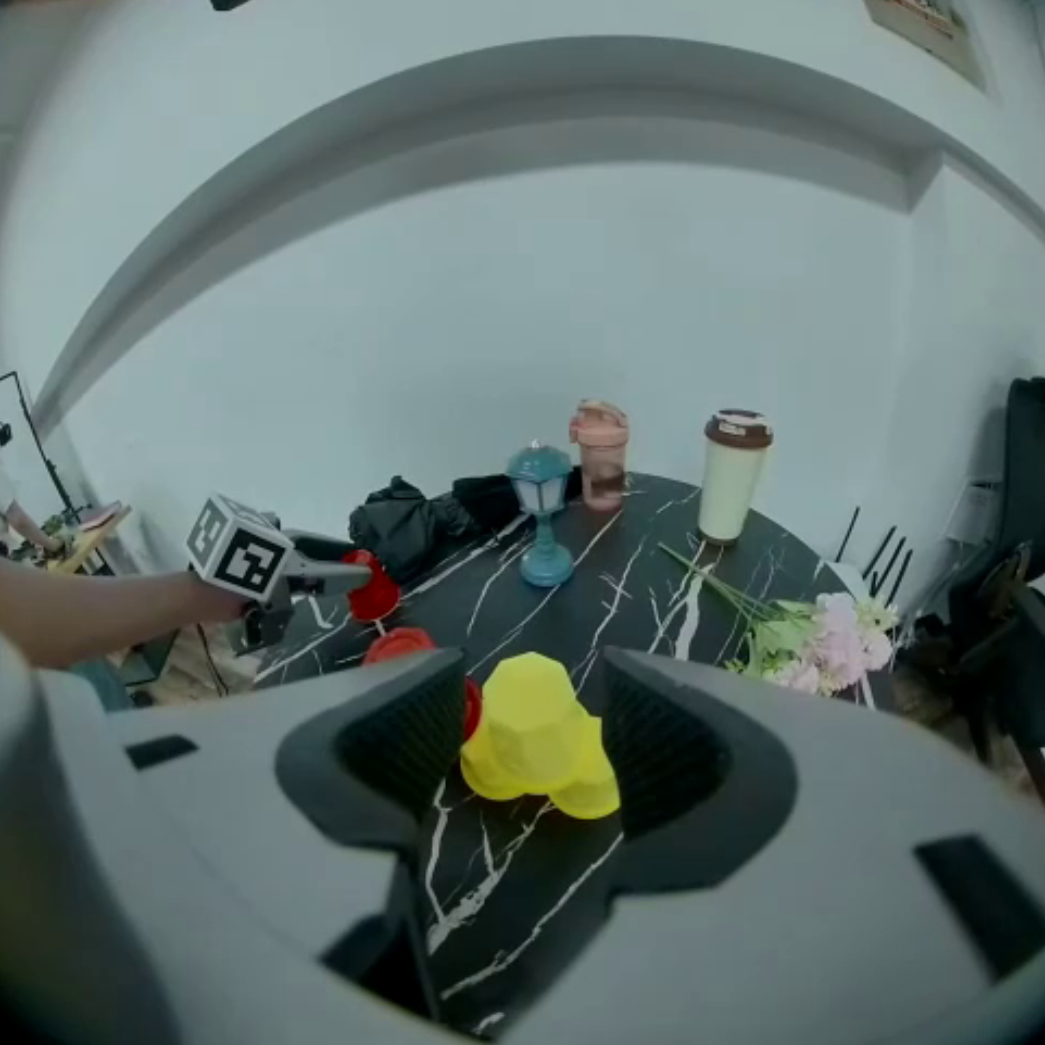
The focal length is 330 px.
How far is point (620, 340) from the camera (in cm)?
59.0
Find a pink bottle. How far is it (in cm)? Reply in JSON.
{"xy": [600, 426], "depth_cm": 51.1}
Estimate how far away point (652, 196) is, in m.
0.451
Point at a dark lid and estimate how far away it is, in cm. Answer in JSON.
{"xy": [744, 429], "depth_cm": 36.1}
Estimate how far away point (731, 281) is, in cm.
50.5
